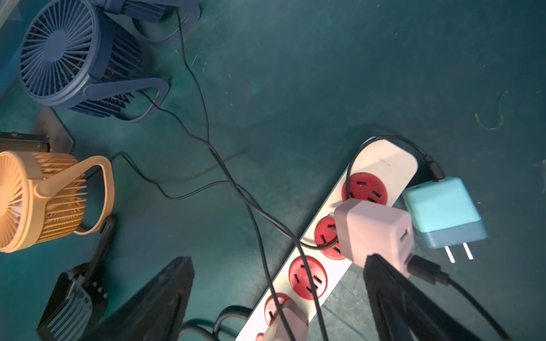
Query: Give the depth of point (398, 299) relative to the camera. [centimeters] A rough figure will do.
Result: Point (398, 299) sits about 7 cm away.
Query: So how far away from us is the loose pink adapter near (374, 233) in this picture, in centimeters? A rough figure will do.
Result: Estimated at 13 cm.
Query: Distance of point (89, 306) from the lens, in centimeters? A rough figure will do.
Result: Approximately 31 cm.
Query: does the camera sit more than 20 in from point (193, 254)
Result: Nope.
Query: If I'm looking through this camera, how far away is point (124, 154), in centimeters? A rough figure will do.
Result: Roughly 32 cm from the viewpoint.
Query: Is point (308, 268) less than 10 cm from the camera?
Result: Nope.
